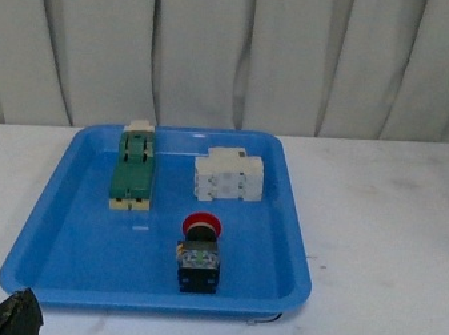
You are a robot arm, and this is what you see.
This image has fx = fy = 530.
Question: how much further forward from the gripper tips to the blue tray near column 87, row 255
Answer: approximately 0.336 m

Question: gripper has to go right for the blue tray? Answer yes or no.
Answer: no

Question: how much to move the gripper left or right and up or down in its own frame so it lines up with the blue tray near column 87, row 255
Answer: left 0.116 m / down 0.249 m

